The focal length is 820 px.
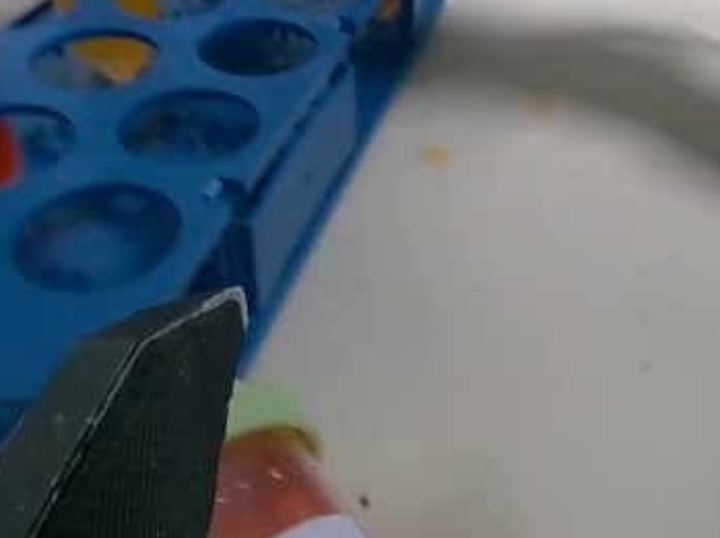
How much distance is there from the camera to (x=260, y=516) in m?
0.13

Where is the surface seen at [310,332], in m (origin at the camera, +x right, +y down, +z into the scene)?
(-0.011, 0.015, 0.190)

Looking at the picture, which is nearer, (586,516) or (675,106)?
(586,516)

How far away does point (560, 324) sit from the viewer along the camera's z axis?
19.1 centimetres

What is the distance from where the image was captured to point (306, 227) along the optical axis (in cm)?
20.8

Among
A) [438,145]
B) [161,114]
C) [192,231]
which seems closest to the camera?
[192,231]

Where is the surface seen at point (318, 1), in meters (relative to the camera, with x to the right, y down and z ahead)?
(-0.011, -0.072, 0.219)

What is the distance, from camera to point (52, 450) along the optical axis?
66 mm

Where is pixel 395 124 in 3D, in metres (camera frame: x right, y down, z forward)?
(0.011, -0.045, 0.252)

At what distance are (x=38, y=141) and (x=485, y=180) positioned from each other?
0.379ft

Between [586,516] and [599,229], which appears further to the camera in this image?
[599,229]

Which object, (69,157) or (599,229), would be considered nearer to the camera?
(69,157)

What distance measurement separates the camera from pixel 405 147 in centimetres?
24.4

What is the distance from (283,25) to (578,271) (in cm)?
9.7

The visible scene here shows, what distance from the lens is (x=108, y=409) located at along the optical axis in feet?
0.23

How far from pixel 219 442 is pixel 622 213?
157 millimetres

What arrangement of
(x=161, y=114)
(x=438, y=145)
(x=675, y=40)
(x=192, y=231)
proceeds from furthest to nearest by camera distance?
(x=675, y=40) > (x=438, y=145) > (x=161, y=114) > (x=192, y=231)

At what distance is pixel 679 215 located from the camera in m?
0.22

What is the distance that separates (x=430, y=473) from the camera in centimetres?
16.2

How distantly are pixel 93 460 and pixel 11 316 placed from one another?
2.98 inches

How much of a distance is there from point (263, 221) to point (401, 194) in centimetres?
6.7

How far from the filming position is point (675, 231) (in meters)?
0.22
